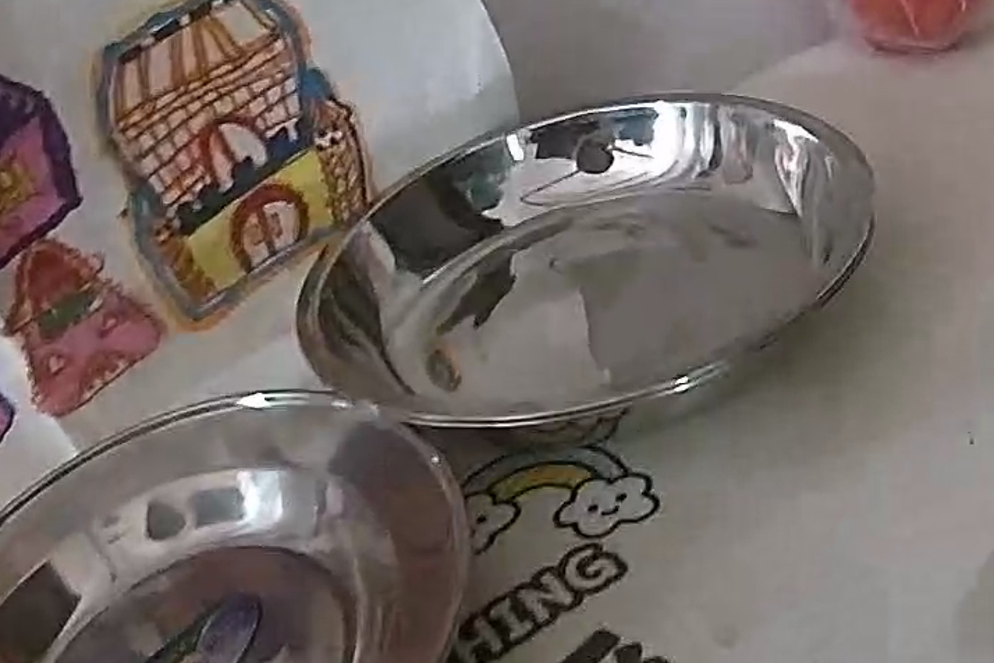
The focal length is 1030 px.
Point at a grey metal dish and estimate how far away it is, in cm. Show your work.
Pixel: (609, 256)
Endpoints: (300, 333), (871, 203)
Apparent size = √((871 - 300)² + (333 - 203)²) = 586 px
True size ≈ 15.9 cm
Distance = focal length · true size / apparent size = 1030 · 15.9 / 586 = 27.9 cm
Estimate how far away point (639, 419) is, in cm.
25.4
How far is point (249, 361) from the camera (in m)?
0.345
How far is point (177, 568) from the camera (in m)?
0.263
